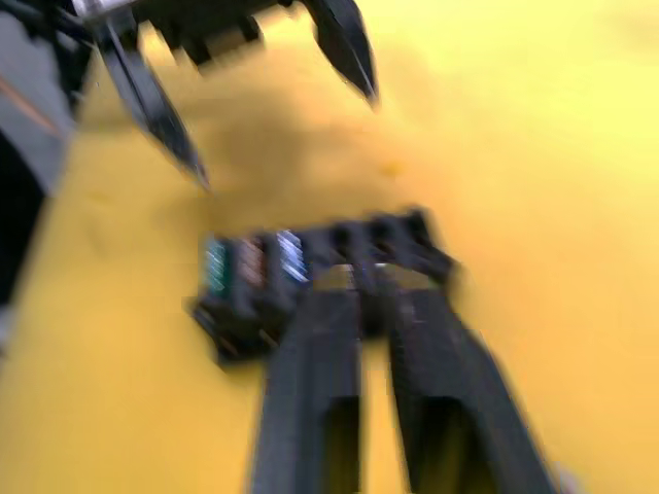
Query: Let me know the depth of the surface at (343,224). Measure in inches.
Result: Roughly 6.3in
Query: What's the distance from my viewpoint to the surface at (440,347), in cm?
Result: Roughly 6.6cm
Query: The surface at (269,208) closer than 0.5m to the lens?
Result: Yes
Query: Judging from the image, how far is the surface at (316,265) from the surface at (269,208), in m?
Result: Roughly 0.067m
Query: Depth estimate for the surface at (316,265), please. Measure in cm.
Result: Roughly 14.8cm
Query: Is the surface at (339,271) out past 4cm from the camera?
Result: Yes
